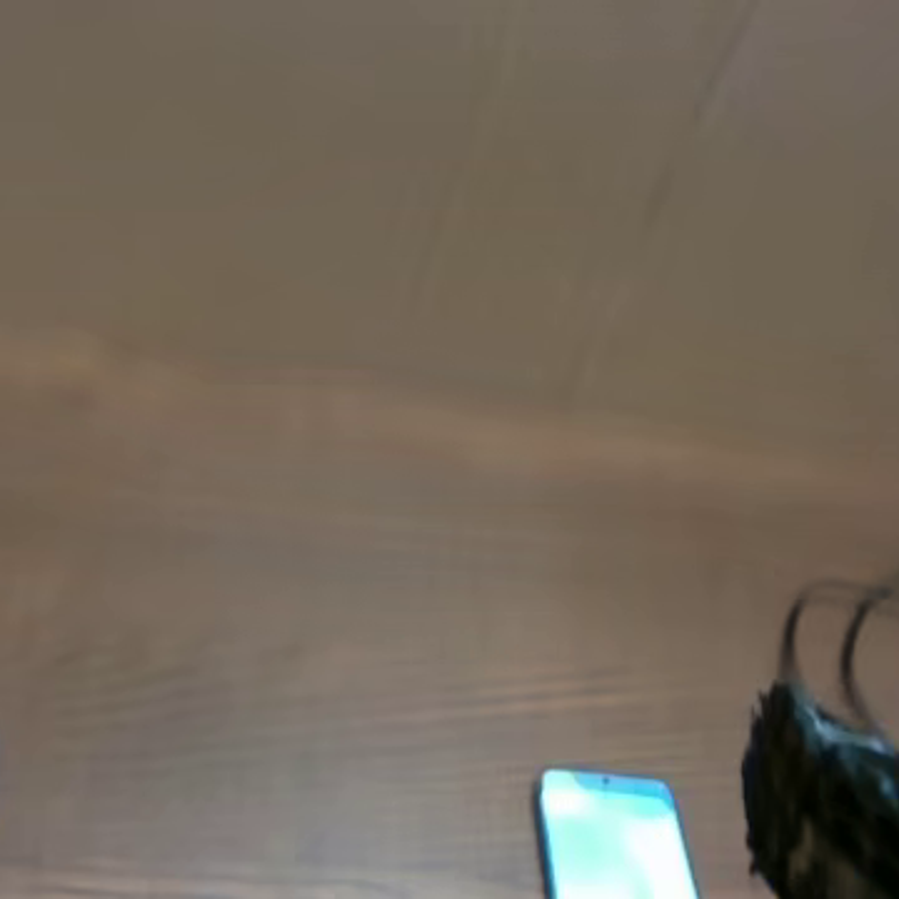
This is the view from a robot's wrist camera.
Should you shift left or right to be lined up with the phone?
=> Right, no doubt.
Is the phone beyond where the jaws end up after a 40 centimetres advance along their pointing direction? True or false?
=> false
